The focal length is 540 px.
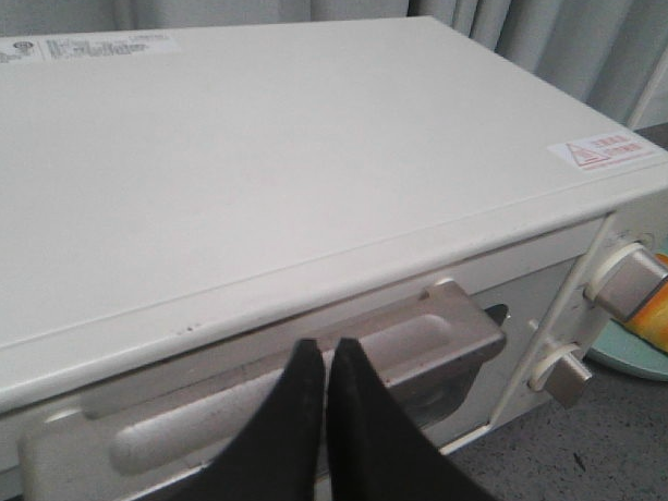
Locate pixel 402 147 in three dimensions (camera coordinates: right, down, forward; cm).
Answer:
(2.7, -4.1, 21.3)

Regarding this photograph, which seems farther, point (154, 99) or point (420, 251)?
point (154, 99)

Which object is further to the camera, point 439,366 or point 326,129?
point 326,129

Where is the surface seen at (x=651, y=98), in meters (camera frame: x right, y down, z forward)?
(0.428, -0.205, 0.726)

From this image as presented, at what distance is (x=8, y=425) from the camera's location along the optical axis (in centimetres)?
11.9

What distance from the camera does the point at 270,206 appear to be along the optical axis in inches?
6.76

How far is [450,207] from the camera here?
0.607 feet

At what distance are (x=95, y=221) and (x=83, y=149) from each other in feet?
0.13

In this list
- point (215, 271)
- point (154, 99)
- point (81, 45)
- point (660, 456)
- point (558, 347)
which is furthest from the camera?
point (660, 456)

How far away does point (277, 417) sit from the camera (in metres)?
0.08

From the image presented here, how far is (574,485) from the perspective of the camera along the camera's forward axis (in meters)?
0.34

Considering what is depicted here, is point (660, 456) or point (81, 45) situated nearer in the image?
point (81, 45)

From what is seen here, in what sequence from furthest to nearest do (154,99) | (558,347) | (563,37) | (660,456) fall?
(563,37) > (660,456) > (558,347) > (154,99)

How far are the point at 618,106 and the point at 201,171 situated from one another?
703mm

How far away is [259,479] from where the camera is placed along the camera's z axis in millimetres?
66

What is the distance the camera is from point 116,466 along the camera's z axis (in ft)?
0.39

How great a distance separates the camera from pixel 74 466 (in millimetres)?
117

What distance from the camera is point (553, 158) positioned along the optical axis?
0.22 m

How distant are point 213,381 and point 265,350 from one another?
0.02m

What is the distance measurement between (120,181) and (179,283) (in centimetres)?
5.0

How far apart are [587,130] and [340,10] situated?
262 millimetres

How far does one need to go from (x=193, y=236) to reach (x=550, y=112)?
19.1 centimetres

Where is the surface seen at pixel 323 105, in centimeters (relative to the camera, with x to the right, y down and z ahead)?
(-0.5, -6.4, 23.2)
